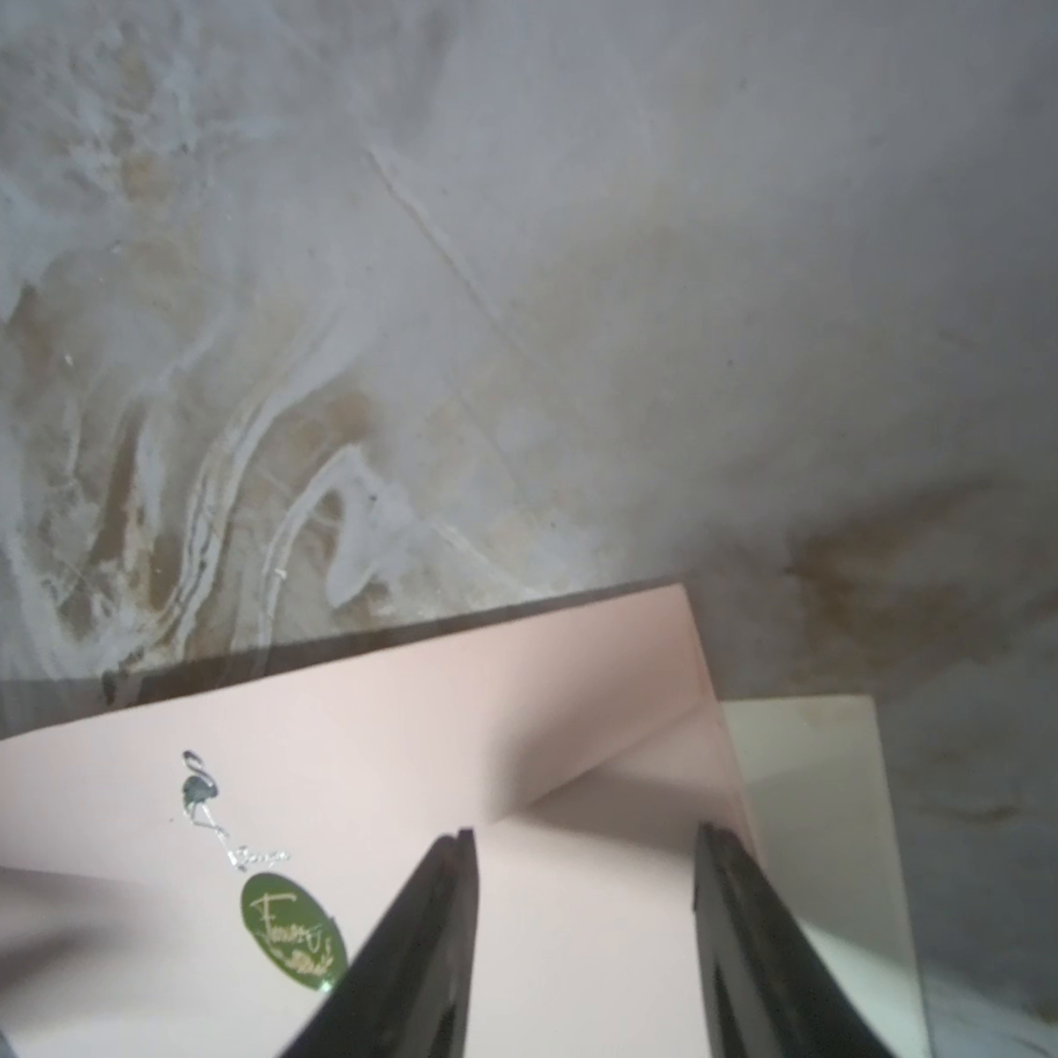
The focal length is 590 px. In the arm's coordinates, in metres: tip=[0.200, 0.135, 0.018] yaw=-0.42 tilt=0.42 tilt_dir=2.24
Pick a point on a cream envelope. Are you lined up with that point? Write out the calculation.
Cream envelope: at (542, 733)
Where the gripper would land: (604, 832)
Offset right in the picture ≈ -0.010 m
Offset up in the picture ≈ 0.016 m
Picture right, in the arm's axes = (cos(yaw), sin(yaw)) = (cos(-0.42), sin(-0.42)) = (0.913, -0.408)
Picture up, in the arm's axes = (-sin(yaw), cos(yaw)) = (0.408, 0.913)
Move = offset right × picture right + offset up × picture up = -0.010 × (0.913, -0.408) + 0.016 × (0.408, 0.913) = (-0.003, 0.019) m
New position = tip + move = (0.200, 0.135) + (-0.003, 0.019) = (0.197, 0.154) m
Length of the move = √((-0.003)² + 0.019²) = 0.019 m
Lined up (within 0.02 m)? 0.019 < 0.02, so yes
